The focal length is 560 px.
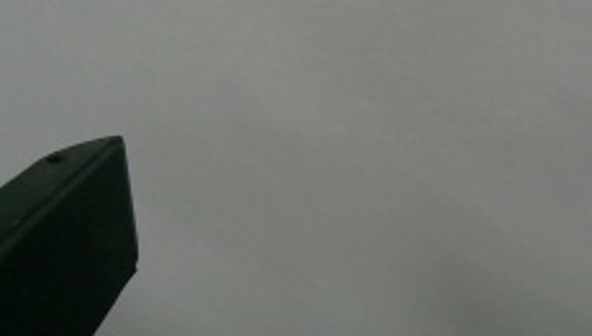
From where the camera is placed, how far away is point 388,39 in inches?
7.00

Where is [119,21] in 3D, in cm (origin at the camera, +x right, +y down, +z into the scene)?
(-6.0, -5.0, 19.5)

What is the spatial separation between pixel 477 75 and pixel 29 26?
0.154 m

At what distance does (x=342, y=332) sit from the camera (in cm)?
15.5

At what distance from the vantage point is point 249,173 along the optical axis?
172mm

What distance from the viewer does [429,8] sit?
17.9 cm

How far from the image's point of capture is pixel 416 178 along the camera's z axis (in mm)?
164

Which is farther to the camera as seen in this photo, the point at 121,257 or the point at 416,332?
the point at 416,332

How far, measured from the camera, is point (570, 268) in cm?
15.1

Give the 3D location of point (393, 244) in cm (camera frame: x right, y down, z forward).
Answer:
(2.8, 2.2, 16.0)

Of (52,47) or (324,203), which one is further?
(52,47)

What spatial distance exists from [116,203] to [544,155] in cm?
12.5

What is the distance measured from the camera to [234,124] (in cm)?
17.7

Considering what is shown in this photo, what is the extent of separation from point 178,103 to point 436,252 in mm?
93

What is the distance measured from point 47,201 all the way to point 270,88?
112mm

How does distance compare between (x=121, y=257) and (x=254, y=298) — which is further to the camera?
(x=254, y=298)

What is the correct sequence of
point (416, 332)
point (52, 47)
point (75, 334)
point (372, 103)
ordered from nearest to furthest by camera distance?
point (75, 334), point (416, 332), point (372, 103), point (52, 47)

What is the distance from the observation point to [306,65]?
179mm

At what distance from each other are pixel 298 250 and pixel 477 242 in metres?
0.051

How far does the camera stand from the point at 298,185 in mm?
169

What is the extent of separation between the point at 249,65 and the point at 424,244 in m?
0.079

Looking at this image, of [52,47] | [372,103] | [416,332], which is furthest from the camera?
[52,47]

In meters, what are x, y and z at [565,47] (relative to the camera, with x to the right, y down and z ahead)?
(0.086, -0.039, 0.169)
